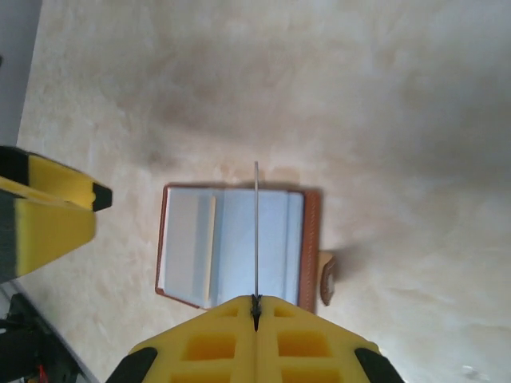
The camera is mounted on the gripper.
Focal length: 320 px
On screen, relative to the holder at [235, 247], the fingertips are lower.
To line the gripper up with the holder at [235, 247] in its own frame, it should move 15 millimeters left and 68 millimeters down.
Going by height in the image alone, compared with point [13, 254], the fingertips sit lower.
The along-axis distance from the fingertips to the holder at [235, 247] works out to 129 millimeters.
